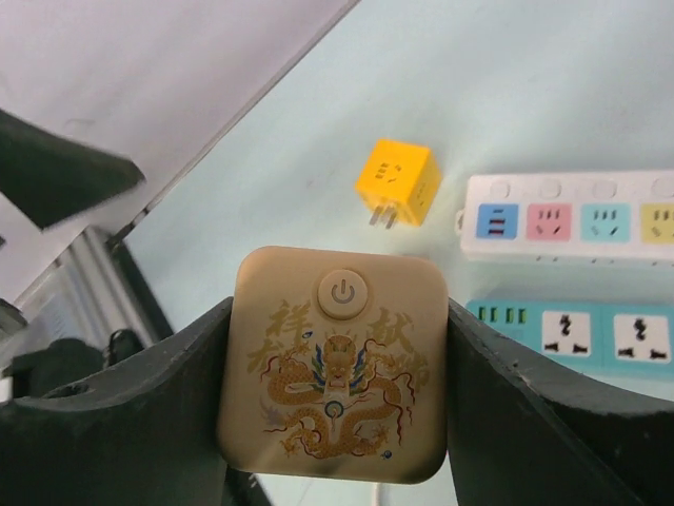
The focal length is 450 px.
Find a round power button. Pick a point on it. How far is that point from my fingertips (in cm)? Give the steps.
Where the fingertips would meet: pixel (335, 307), depth ≈ 14.9 cm
Round power button: pixel (341, 289), depth ≈ 11.4 cm
Ahead = object depth - fingertip depth = 11.4 - 14.9 = -3.5 cm
Right of the fingertips ≈ 0.2 cm
Down from the fingertips ≈ -0.8 cm
Straight-line distance = √(ahead² + right² + down²) = √((-3.5)² + 0.2² + (-0.8)²) = 3.6 cm
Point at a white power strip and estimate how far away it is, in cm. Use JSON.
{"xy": [648, 218], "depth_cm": 35.2}
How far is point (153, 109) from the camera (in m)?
0.628
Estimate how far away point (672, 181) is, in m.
0.356
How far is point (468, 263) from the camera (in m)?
0.429
